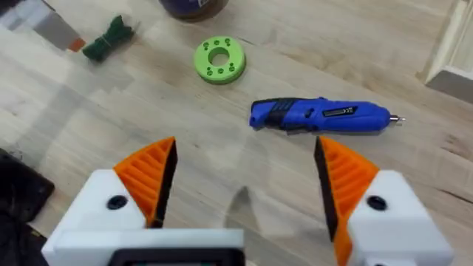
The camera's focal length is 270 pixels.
Relative to the camera, the screwdriver @ (318, 117) sits at a depth of 39.4 cm.
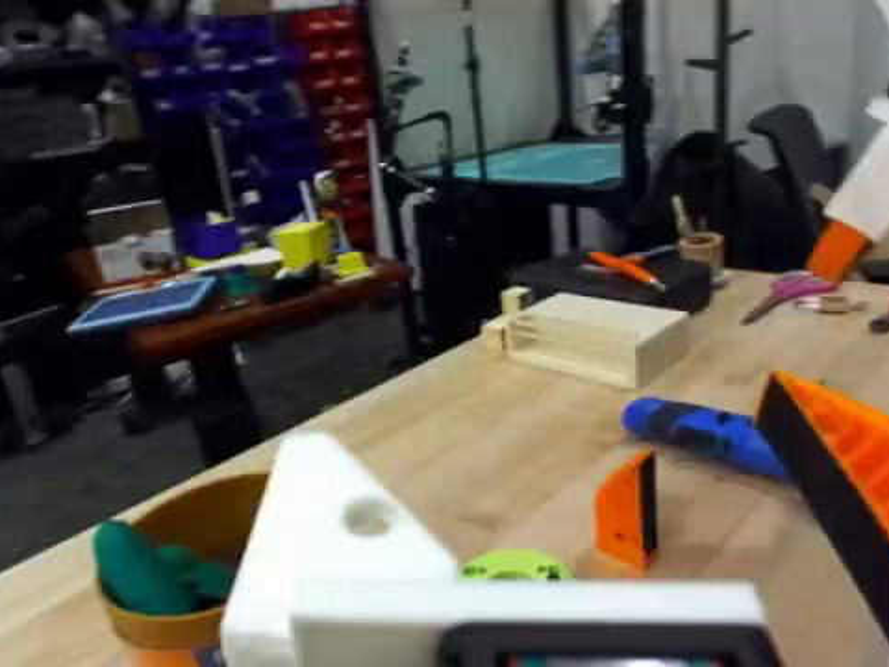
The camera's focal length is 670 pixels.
Relative to the camera, the block @ (628, 510) sits at a depth of 45.8 cm.
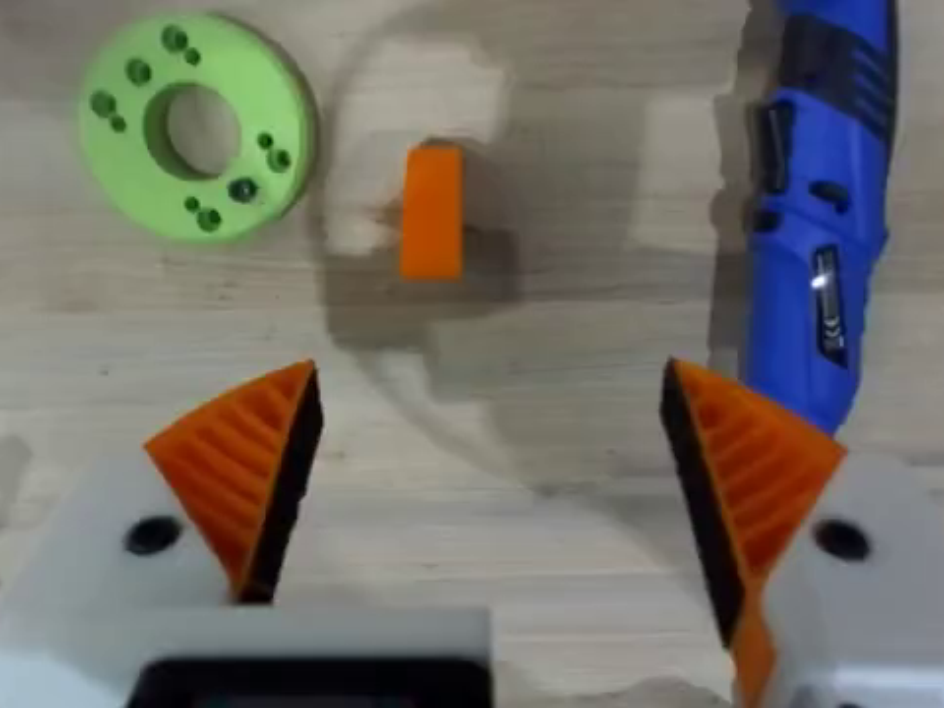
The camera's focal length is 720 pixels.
Relative to the camera, the blue screwdriver @ (819, 219) sits at a depth of 27.7 cm.
